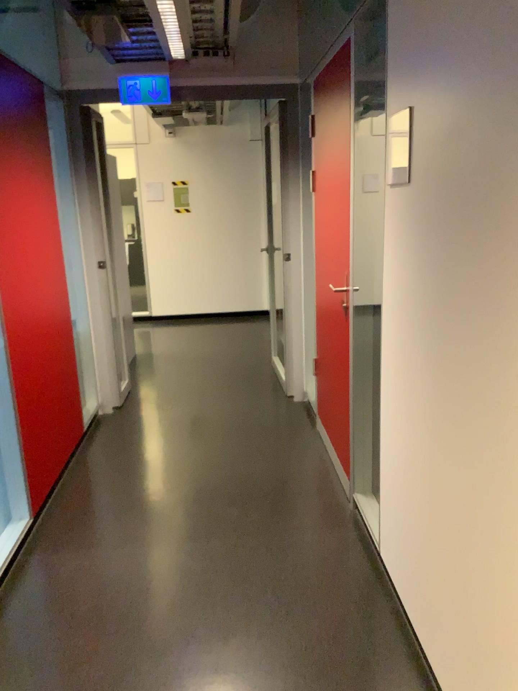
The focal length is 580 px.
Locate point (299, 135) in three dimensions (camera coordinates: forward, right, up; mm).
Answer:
(3904, 281, 1371)

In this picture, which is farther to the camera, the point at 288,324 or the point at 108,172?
the point at 288,324

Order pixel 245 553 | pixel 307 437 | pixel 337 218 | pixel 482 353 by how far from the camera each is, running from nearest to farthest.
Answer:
pixel 482 353
pixel 245 553
pixel 337 218
pixel 307 437

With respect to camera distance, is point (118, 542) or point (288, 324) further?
point (288, 324)

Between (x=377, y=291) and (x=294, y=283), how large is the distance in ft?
6.34

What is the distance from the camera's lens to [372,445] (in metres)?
2.55

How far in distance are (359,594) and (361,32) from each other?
216 cm

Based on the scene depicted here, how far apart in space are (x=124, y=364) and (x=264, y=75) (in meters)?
2.32

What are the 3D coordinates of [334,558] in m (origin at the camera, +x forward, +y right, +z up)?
(2.38, 0.32, -0.91)

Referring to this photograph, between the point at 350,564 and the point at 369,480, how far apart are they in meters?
0.39

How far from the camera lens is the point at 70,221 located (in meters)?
3.50

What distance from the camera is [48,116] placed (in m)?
3.28

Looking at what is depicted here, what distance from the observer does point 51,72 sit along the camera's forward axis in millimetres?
3633

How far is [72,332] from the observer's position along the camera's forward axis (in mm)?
3471

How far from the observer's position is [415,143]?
1.65 m

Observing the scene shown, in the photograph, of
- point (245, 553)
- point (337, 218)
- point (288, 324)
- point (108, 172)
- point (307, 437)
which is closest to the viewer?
point (245, 553)

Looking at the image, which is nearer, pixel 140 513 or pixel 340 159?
pixel 340 159

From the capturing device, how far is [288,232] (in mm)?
4371

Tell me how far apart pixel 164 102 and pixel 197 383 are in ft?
7.06

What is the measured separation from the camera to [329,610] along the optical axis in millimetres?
2094

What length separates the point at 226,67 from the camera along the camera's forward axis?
12.0 ft

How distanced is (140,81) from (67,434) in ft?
7.35

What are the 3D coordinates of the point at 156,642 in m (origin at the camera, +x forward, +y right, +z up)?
(1.98, -0.35, -1.04)
